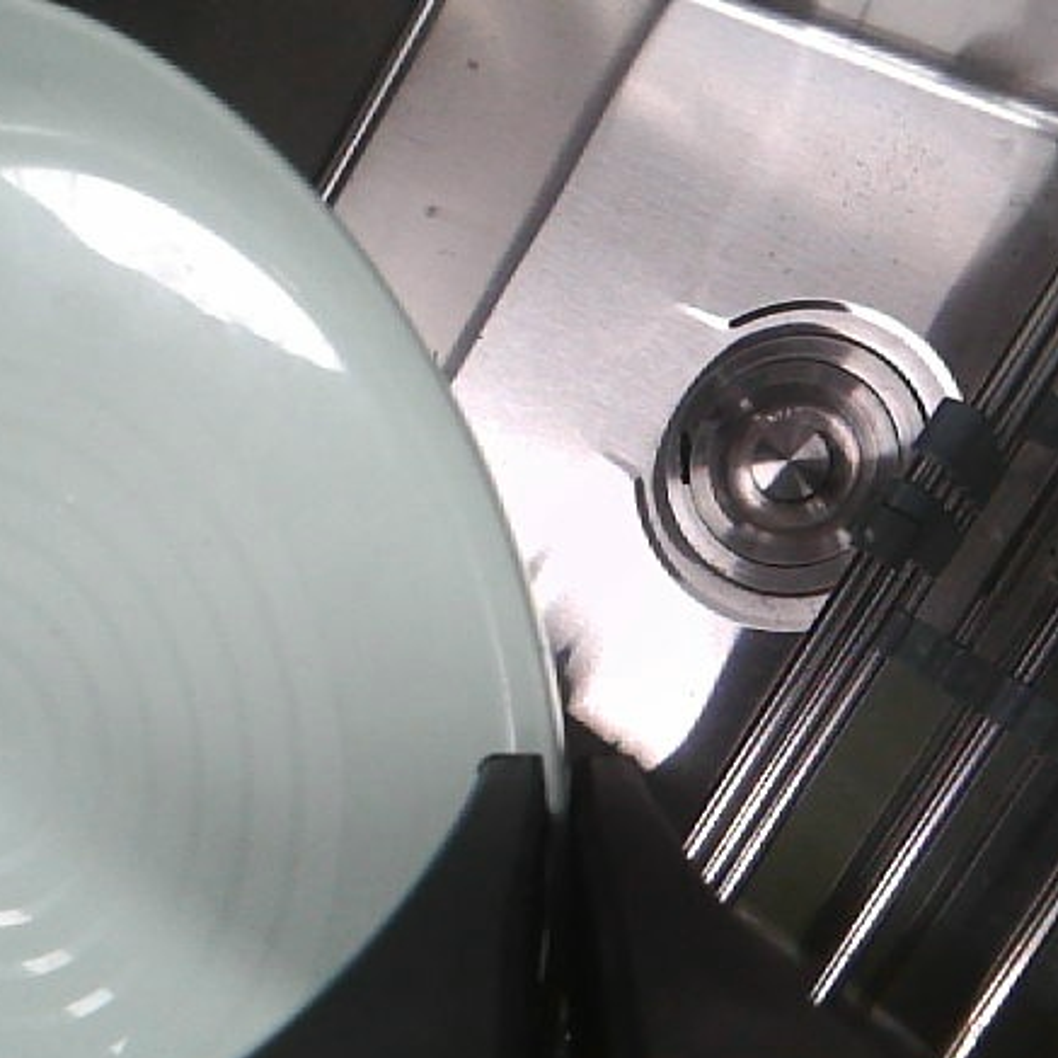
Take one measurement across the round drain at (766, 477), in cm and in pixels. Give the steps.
Actual size ≈ 13.6 cm
Edge pixels: (694, 593), (871, 312)
Apparent size = √((871 − 694)² + (593 − 312)²) = 332 px
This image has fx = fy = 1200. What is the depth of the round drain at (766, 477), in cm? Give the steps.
Depth = focal length × actual size / apparent size = 1200 × 13.6 / 332 = 49.2 cm
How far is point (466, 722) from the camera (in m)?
0.15
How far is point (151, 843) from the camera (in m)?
0.17
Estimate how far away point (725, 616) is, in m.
0.50
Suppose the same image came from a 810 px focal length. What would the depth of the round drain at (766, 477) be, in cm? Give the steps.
Depth = focal length × actual size / apparent size = 810 × 13.6 / 332 = 33.2 cm
